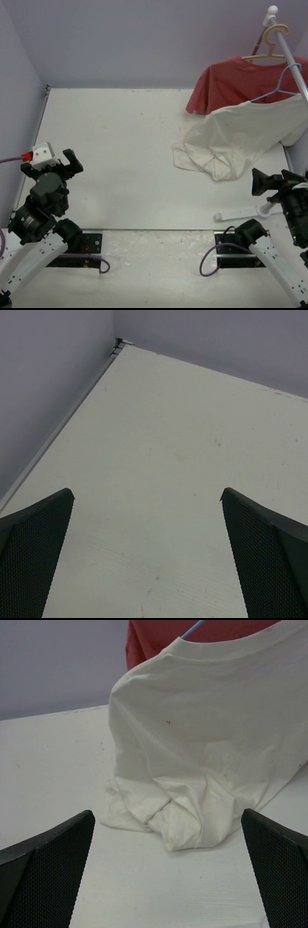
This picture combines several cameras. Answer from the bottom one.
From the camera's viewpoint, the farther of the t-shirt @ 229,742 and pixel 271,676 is the t-shirt @ 229,742.
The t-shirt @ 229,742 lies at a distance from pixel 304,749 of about 14.2 cm.
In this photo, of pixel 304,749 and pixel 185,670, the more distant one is pixel 304,749.
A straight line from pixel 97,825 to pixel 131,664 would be 35.1 cm long.
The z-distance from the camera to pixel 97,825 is 55.7 cm.
